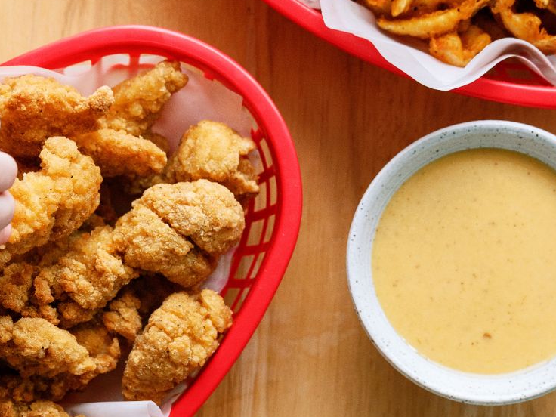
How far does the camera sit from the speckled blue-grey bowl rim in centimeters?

approximately 65.6 cm

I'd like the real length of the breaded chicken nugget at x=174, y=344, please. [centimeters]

approximately 5.3 cm

